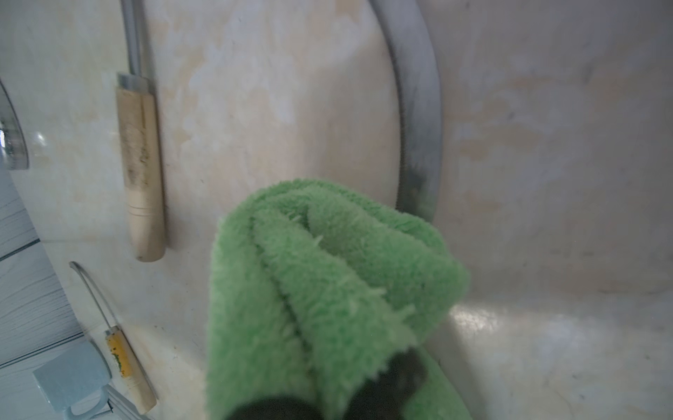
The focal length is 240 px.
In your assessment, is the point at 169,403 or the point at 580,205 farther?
the point at 169,403

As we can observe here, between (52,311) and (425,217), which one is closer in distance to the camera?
(425,217)

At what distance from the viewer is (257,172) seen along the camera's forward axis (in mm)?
140

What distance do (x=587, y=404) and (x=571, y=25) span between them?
12.3 centimetres

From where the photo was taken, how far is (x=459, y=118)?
0.09 m

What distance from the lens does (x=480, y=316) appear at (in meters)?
0.10

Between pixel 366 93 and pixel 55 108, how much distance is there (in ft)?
1.21

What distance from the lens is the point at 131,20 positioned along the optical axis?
15.4cm

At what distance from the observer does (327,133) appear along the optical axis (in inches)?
4.39

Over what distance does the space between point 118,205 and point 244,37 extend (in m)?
0.24

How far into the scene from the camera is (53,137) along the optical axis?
0.29 metres

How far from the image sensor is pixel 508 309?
0.10m

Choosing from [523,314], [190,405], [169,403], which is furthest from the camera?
[169,403]

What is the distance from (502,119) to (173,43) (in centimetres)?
18.2

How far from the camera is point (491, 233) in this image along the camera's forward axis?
0.09m

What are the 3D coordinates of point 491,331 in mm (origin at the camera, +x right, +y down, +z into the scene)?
(68, 43, 100)

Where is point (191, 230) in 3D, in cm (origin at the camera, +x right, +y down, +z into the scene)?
(-11.7, 0.5, 19.6)

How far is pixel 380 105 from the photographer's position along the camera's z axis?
97 mm

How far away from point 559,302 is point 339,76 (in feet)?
0.39

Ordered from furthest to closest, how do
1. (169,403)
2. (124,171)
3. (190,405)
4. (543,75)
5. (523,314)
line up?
(169,403) > (190,405) > (124,171) > (523,314) > (543,75)

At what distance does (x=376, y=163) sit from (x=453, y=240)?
44mm

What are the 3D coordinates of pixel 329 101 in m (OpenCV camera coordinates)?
(-0.001, -0.051, 0.107)

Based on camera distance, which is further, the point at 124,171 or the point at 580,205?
the point at 124,171
